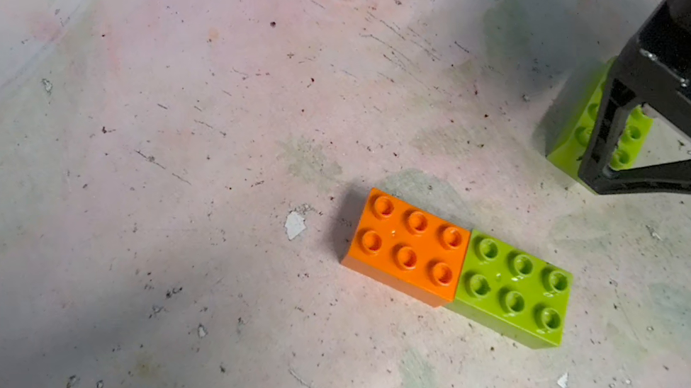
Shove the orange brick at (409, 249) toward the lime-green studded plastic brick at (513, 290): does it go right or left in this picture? right
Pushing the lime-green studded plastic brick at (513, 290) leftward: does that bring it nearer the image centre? yes
